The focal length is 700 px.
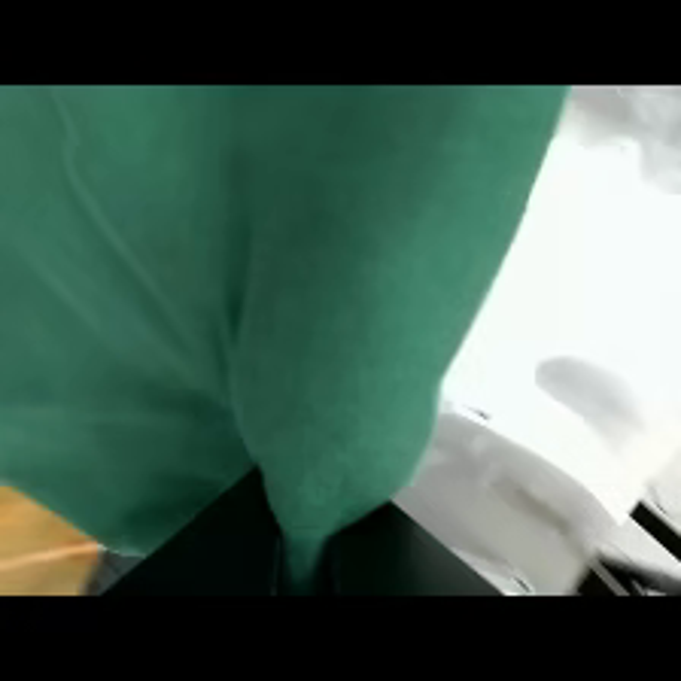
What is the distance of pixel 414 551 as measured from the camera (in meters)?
0.136

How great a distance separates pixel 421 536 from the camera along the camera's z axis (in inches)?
5.63

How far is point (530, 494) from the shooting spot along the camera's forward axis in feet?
1.831

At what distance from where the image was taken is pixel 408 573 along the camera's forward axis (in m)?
0.128

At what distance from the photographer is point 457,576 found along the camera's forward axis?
12.7 centimetres

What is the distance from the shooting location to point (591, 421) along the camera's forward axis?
1.791 feet

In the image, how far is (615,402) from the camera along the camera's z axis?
0.544m
